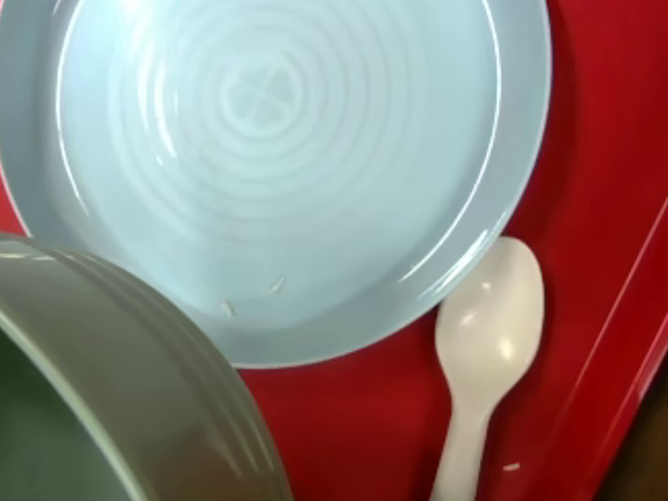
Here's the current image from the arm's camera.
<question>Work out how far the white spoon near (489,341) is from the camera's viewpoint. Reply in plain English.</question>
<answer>The white spoon near (489,341) sits about 0.216 m away.</answer>
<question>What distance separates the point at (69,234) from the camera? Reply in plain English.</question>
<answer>It's about 0.238 m away.</answer>
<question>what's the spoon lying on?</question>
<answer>The spoon is lying on the red tray.</answer>
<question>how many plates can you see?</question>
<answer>There is one plate.</answer>
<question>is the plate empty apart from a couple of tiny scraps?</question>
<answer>Yes, just tiny scraps.</answer>
